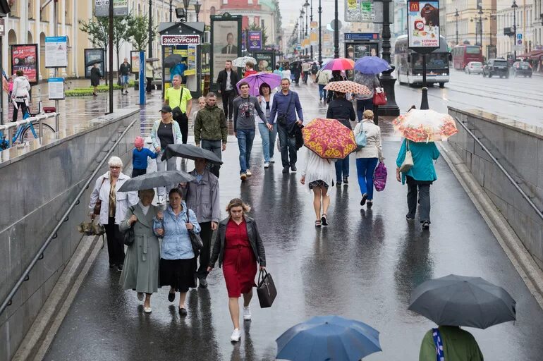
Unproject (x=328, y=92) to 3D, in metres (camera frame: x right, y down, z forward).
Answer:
(1.60, -2.45, 26.41)

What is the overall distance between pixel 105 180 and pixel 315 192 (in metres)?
3.36

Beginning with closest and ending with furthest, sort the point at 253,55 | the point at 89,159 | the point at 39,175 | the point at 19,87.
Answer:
the point at 39,175 → the point at 89,159 → the point at 19,87 → the point at 253,55

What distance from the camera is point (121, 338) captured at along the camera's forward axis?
877 cm

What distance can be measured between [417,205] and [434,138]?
219 cm

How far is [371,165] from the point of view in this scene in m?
14.4

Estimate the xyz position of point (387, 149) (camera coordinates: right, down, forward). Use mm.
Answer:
(2495, -675, 20375)

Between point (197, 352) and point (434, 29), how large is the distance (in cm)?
1997

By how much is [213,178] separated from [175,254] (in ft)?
3.88

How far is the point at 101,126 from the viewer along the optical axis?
47.8 feet

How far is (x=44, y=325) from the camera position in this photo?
9.08 meters

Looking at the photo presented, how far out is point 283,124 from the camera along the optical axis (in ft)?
56.9

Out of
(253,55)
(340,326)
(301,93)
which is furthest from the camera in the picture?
(253,55)

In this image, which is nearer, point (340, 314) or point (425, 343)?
point (425, 343)

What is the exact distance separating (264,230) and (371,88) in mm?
10562

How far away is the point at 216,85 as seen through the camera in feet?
126

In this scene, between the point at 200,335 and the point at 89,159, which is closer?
the point at 200,335

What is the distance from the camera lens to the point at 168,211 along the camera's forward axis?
360 inches

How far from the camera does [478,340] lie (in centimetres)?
859

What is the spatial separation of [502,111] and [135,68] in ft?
78.5

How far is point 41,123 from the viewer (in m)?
18.0

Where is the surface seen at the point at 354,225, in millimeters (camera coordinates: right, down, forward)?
(1166, 640, 13336)

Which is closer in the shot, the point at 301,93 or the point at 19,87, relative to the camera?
the point at 19,87
